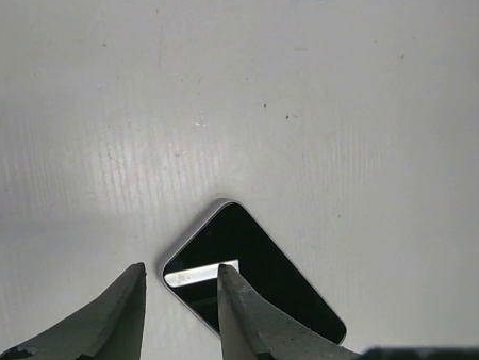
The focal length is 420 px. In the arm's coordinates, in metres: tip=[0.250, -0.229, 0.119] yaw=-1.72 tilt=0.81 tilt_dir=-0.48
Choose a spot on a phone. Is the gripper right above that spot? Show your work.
Phone: pixel (227, 236)
Where the gripper would land: (125, 232)
Error right in the image ≈ 0.062 m
Error up in the image ≈ -0.005 m
Image right, in the arm's axes = (cos(yaw), sin(yaw)) = (cos(-1.72), sin(-1.72)) = (-0.149, -0.989)
Image up, in the arm's axes = (-sin(yaw), cos(yaw)) = (0.989, -0.149)
Move = error right · image right + error up · image up = 0.062 · (-0.149, -0.989) + (-0.005) · (0.989, -0.149) = (-0.014, -0.061) m
New position = tip + move = (0.250, -0.229) + (-0.014, -0.061) = (0.236, -0.290) m
Length of the move = √((-0.014)² + (-0.061)²) = 0.063 m
Lined up (within 0.02 m)? 0.063 ≥ 0.02, so no
